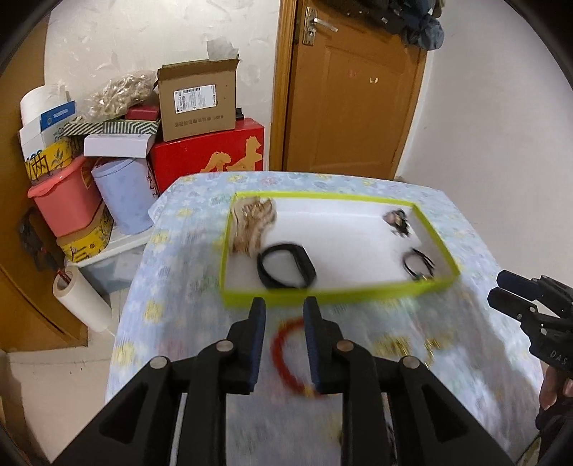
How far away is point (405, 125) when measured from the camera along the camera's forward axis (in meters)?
1.071

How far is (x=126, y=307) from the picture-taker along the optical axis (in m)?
0.185

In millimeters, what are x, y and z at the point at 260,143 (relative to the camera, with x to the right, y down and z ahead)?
(-82, -368, 730)

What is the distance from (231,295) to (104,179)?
601 millimetres

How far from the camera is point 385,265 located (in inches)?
9.99

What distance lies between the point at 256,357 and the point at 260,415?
10.7 centimetres

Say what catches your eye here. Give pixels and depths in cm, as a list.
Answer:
- floral table (172,286): 21.2 cm
- door (358,107): 88.7 cm
- green-rimmed tray (322,295): 19.2 cm

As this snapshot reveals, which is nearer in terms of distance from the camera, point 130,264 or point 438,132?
point 130,264

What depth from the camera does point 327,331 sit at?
0.290 ft

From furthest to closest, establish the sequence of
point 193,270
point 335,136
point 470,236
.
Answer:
1. point 335,136
2. point 470,236
3. point 193,270

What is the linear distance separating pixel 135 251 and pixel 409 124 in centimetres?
158.4

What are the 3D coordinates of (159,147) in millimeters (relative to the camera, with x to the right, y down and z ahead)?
(-388, -310, 561)

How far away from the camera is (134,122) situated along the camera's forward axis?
437 millimetres

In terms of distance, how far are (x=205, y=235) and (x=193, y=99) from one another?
20.96 inches

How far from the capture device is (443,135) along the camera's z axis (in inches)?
37.43

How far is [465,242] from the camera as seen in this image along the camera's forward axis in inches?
12.08

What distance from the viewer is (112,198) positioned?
51.3 cm
